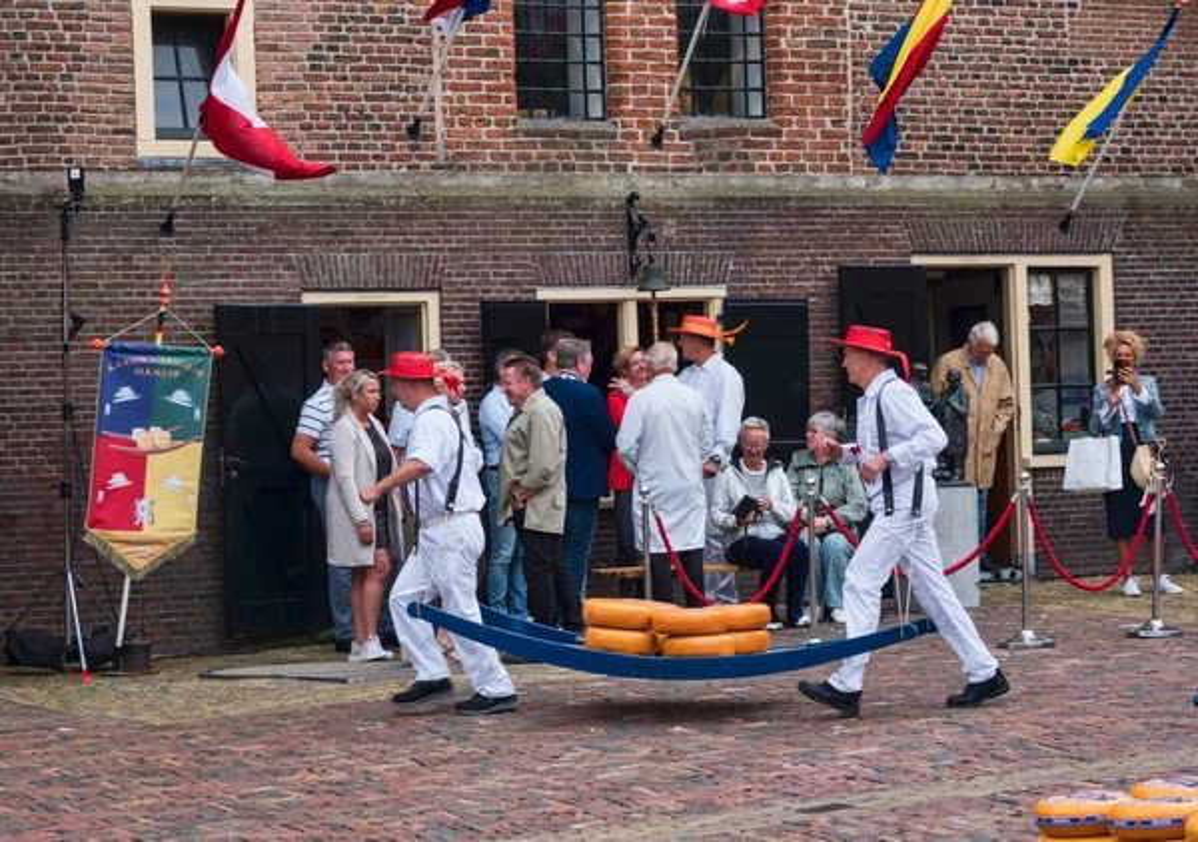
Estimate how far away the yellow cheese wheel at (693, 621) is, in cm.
1264.1
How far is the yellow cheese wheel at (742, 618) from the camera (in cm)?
1280.5
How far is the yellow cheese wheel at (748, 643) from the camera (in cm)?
1278.1
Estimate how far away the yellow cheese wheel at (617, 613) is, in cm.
1275.0
